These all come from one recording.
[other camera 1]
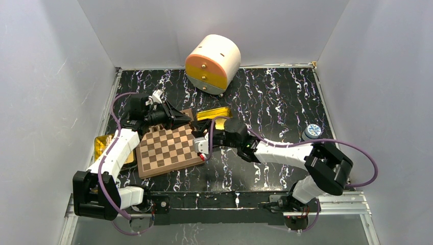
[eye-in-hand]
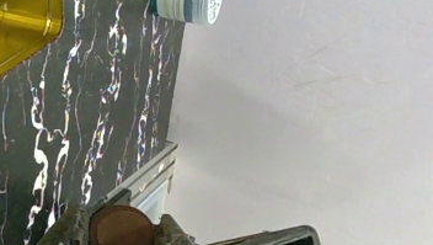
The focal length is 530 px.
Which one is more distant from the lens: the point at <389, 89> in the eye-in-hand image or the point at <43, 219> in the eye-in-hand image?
point at <389, 89> in the eye-in-hand image
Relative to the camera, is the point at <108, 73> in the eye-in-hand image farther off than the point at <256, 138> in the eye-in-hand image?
No
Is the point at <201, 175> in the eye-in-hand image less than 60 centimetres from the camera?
No
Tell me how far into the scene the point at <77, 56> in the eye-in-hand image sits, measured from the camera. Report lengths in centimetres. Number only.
50.3
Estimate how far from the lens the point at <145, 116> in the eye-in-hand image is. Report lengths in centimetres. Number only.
74.3
